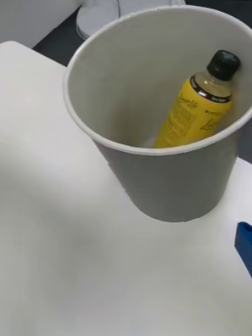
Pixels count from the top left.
- depth at the bottle seen at column 197, row 107 (millimeters): 380
- shallower of the point at column 6, row 175 and the point at column 35, row 45: point at column 6, row 175
- the point at column 77, row 16 camera range (millimeters): 1927
- the point at column 196, row 182 ↔ the bottle seen at column 197, row 107 distance (millimeters): 88
- the point at column 115, row 16 → the point at column 77, row 16 length (millimeters): 252
- farther item, the point at column 115, row 16 vs the point at column 155, row 250: point at column 115, row 16
